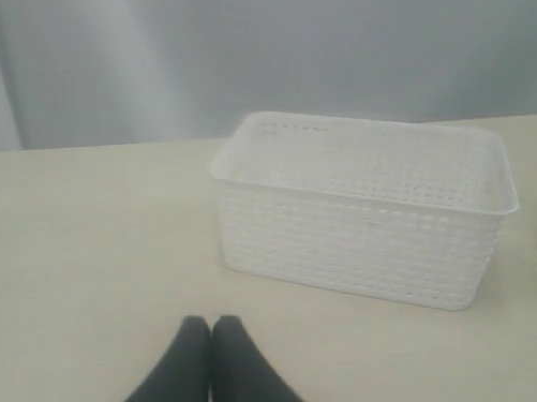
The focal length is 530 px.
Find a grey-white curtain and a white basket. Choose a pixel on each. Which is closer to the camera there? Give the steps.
Grey-white curtain: at (196, 55), depth: about 68.0 cm
White basket: at (367, 205), depth: about 35.3 cm
Compare the depths: 35.3 < 68.0
Closer to the camera: white basket
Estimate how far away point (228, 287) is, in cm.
41.9
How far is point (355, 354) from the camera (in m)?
0.359
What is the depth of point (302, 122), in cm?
47.2
